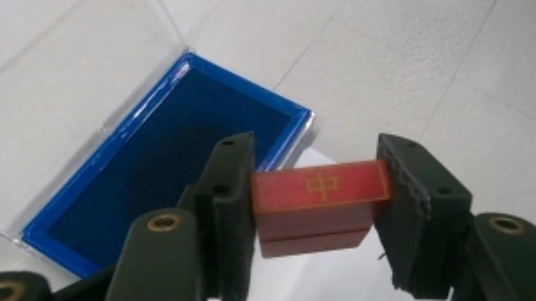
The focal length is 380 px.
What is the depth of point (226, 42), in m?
0.245
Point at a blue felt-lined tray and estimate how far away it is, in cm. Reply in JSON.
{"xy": [202, 105], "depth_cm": 20.8}
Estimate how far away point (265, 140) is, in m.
0.201
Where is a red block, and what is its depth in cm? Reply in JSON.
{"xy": [317, 205], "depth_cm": 9.8}
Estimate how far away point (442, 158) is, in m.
0.220
